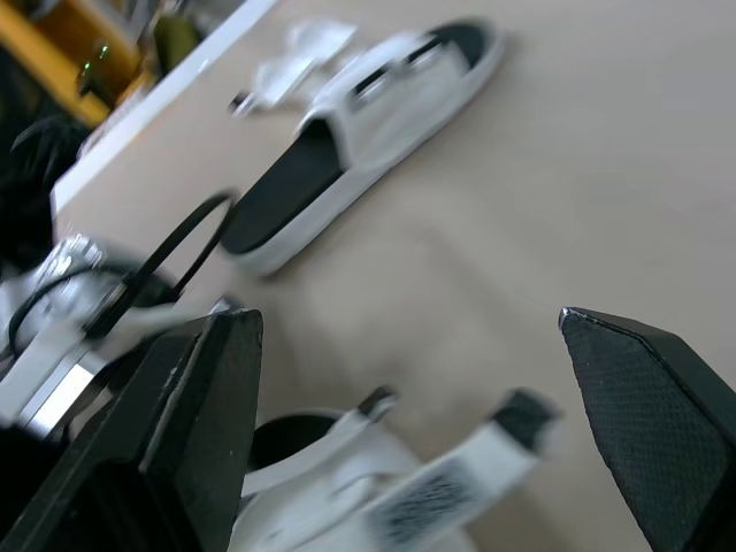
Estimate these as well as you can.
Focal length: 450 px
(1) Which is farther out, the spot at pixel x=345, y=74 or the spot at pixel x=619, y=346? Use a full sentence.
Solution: Of the spot at pixel x=345, y=74 and the spot at pixel x=619, y=346, the one sitting further away is the spot at pixel x=345, y=74.
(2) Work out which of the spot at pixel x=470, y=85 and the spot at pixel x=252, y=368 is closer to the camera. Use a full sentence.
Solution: Measured from the camera, the closer of the spot at pixel x=470, y=85 and the spot at pixel x=252, y=368 is the spot at pixel x=252, y=368.
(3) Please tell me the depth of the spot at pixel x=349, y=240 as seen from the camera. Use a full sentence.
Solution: Along the camera's viewing axis, the spot at pixel x=349, y=240 is 299 mm out.
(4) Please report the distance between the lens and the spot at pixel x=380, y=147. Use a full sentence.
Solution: The distance between the camera and the spot at pixel x=380, y=147 comes out to 311 mm.
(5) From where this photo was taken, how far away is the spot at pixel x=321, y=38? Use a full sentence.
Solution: From where the picture was taken, the spot at pixel x=321, y=38 is about 369 mm away.
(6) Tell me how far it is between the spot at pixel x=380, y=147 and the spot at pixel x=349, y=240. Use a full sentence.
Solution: The distance separating the spot at pixel x=380, y=147 and the spot at pixel x=349, y=240 is roughly 70 mm.
